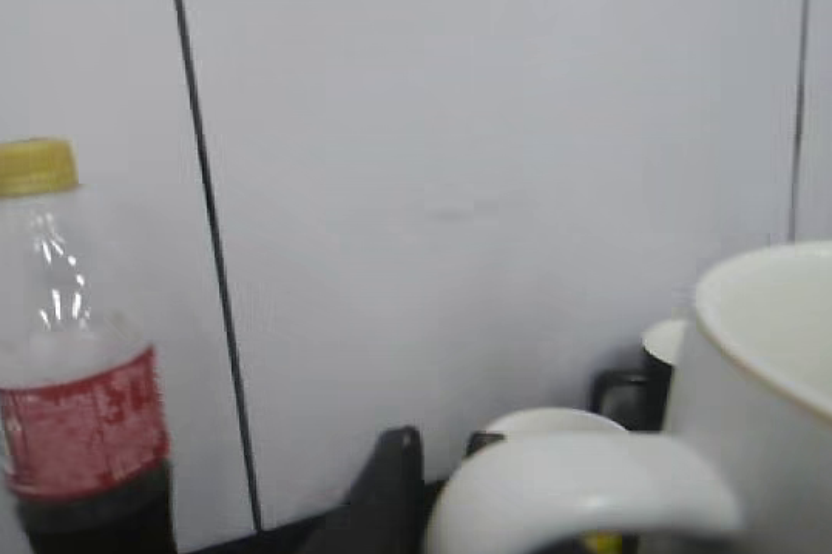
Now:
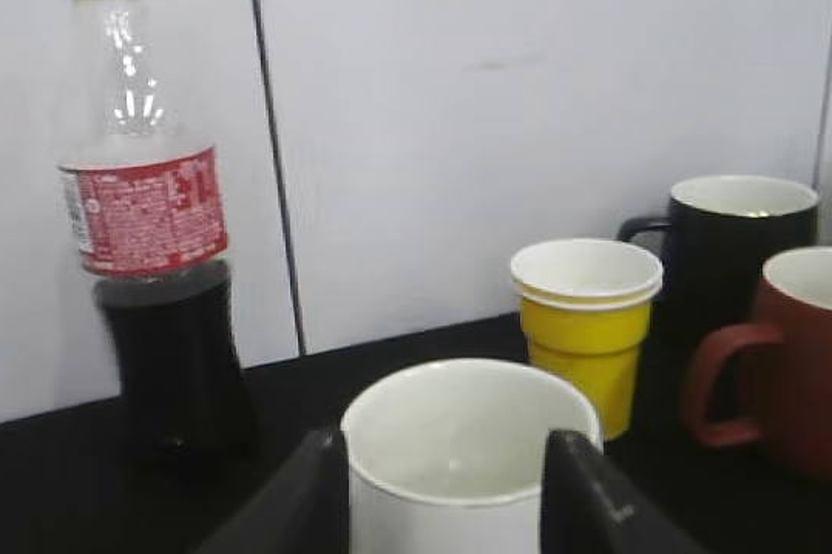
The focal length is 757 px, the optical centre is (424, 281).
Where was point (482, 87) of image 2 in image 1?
[444, 243]
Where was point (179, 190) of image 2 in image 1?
[111, 403]
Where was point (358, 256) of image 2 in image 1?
[318, 425]
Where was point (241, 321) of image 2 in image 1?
[189, 505]
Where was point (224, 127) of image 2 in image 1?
[169, 301]
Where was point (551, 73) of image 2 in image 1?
[515, 224]
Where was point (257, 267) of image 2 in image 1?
[206, 446]
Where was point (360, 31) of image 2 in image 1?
[315, 196]
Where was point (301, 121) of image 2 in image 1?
[254, 290]
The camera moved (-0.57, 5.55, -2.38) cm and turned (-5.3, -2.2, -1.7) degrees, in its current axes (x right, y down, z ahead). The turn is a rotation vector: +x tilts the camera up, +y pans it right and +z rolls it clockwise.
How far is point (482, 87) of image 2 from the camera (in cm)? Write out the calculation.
Match in image 1: (444, 243)
Lens distortion: small
Without the rotation = (444, 243) rotated by (5.3, 2.2, 1.7) degrees = (476, 173)
Shift in y = 173 - 87 = 86 px
Pixels from centre = 173 - 281 = -108 px
Depth = (focal length · move down - pixels from centre · move ahead) / shift = (757 · 5.55 - (-108) · (-2.38)) / 86 = (4201.35 - 257.04) / 86 = 3944.31 / 86 = 45.9 cm
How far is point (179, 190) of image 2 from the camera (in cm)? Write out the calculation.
Match in image 1: (111, 403)
Lens distortion: small
Without the rotation = (111, 403) rotated by (5.3, 2.2, 1.7) degrees = (145, 322)
Shift in y = 322 - 190 = 132 px
Pixels from centre = 322 - 281 = 41 px
Depth = (focal length · move down - pixels from centre · move ahead) / shift = (757 · 5.55 - 41 · (-2.38)) / 132 = (4201.35 - (-97.58)) / 132 = 4298.93 / 132 = 32.6 cm
